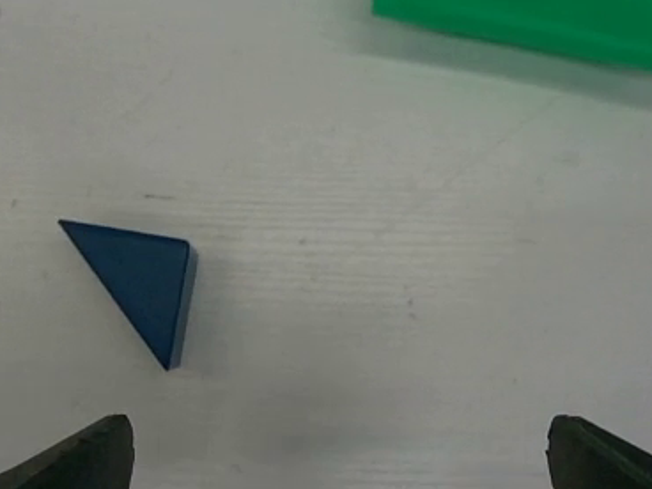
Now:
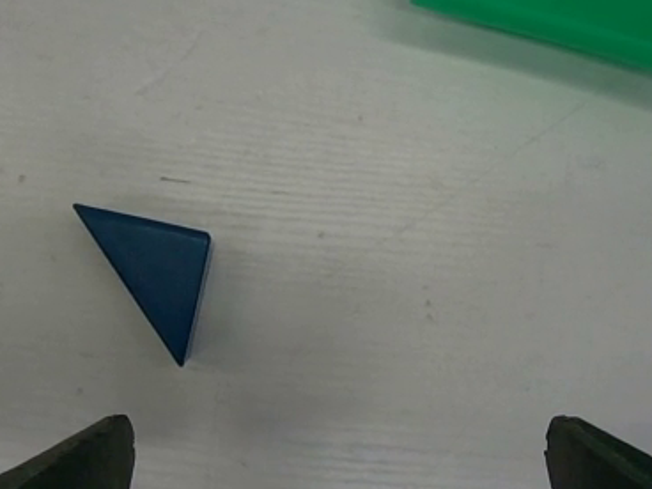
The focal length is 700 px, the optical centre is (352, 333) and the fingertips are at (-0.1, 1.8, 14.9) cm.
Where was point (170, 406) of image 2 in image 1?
[162, 415]
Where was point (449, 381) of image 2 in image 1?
[436, 379]
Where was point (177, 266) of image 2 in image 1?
[160, 273]
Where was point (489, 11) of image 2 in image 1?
[447, 16]
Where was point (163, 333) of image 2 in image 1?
[150, 341]
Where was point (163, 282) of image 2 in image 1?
[148, 290]
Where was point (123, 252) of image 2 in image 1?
[108, 263]
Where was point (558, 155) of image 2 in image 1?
[531, 152]
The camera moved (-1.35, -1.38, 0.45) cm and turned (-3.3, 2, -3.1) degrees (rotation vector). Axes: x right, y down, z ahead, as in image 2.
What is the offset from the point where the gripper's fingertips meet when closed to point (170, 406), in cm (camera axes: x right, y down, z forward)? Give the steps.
Same point in image 1: (162, 415)
Lens distortion: small
With the camera's turn undone = (162, 415) rotated by (3.3, -2, 3.1) degrees = (133, 364)
Disparity in y = 364 - 406 = -42 px
Pixels from centre = 364 - 333 = 31 px
Depth = (focal length × move down - pixels from centre × move ahead) / disparity = (700 × (-1.38) - 31 × 0.45) / (-42) = (-966 - 13.95) / (-42) = -979.95 / (-42) = 23.3 cm
Right of the camera = (x - centre x) × depth / focal length = (170 - 352) × 23.3 / 700 = -6.1 cm
Down from the camera = (y - centre y) × depth / focal length = (406 - 333) × 23.3 / 700 = 2.4 cm
Offset = (right, down, depth) - fingertips = (-6.1, 2.4, 23.3) - (-0.1, 1.8, 14.9) = (-6.0, 0.6, 8.4) cm
If I closed now, would that point be between the fingertips? no
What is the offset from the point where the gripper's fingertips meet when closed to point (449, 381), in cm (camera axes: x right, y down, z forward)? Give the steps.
Same point in image 1: (436, 379)
Lens distortion: small
With the camera's turn undone = (436, 379) rotated by (3.3, -2, 3.1) degrees = (410, 342)
Disparity in x = 410 - 449 = -39 px
Pixels from centre = 410 - 352 = 58 px
Depth = (focal length × move right - pixels from centre × move ahead) / disparity = (700 × (-1.35) - 58 × 0.45) / (-39) = (-945 - 26.1) / (-39) = -971.1 / (-39) = 24.9 cm
Right of the camera = (x - centre x) × depth / focal length = (449 - 352) × 24.9 / 700 = 3.5 cm
Down from the camera = (y - centre y) × depth / focal length = (381 - 333) × 24.9 / 700 = 1.7 cm
Offset = (right, down, depth) - fingertips = (3.5, 1.7, 24.9) - (-0.1, 1.8, 14.9) = (3.6, -0.1, 10.0) cm
If I closed now, would that point be between the fingertips? no
